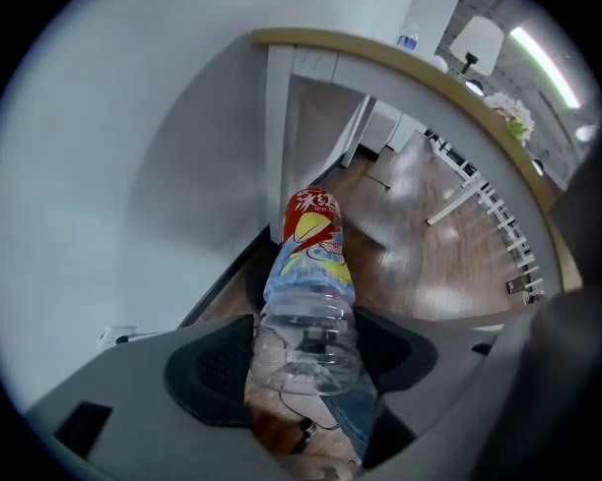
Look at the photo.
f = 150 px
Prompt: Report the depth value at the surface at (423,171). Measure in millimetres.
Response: 1526

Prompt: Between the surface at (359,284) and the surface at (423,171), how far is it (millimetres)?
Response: 1911

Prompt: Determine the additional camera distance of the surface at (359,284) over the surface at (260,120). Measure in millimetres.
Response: 452

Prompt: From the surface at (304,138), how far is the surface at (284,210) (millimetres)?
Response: 290

